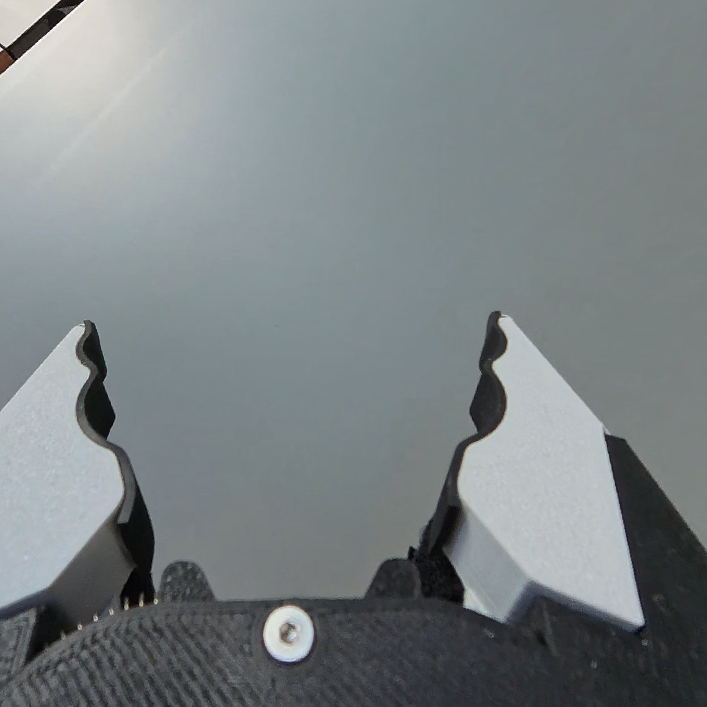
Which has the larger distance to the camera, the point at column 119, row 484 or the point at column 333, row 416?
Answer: the point at column 333, row 416
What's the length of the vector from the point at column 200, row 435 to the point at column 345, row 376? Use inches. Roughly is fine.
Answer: 4 inches
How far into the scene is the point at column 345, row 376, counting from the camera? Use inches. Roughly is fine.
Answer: 10 inches
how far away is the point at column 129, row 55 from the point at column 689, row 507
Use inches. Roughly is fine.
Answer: 18 inches
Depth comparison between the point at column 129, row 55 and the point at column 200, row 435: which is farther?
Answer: the point at column 129, row 55
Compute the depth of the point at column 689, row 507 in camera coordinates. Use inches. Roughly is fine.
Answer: 9 inches
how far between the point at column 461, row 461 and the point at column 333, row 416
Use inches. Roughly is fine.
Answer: 6 inches
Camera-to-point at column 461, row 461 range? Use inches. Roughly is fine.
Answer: 3 inches
